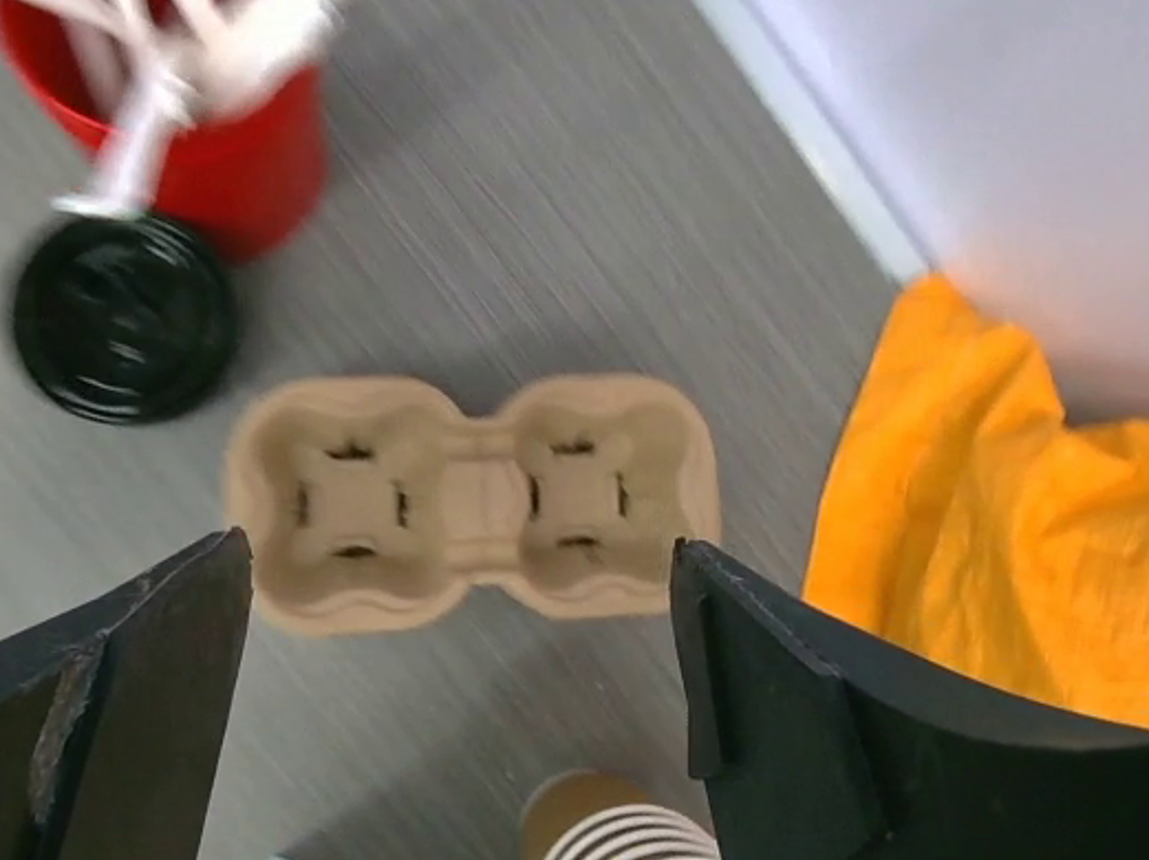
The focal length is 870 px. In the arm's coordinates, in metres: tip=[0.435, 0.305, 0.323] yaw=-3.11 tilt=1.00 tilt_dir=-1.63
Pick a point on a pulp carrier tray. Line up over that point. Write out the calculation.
Pulp carrier tray: at (470, 497)
Where the gripper would land: (384, 552)
Gap right in the picture ≈ 0.035 m
Gap up in the picture ≈ 0.024 m
Picture right, in the arm's axes = (cos(yaw), sin(yaw)) = (cos(-3.11), sin(-3.11)) = (-1.000, -0.032)
Picture up, in the arm's axes = (-sin(yaw), cos(yaw)) = (0.032, -1.000)
Move = gap right * picture right + gap up * picture up = 0.035 * (-1.000, -0.032) + 0.024 * (0.032, -1.000) = (-0.034, -0.025) m
Target = tip + move = (0.435, 0.305) + (-0.034, -0.025) = (0.401, 0.280) m
Length of the move = sqrt((-0.034)^2 + (-0.025)^2) = 0.042 m
Lined up before the move (within 0.02 m)? 0.042 >= 0.02, so no
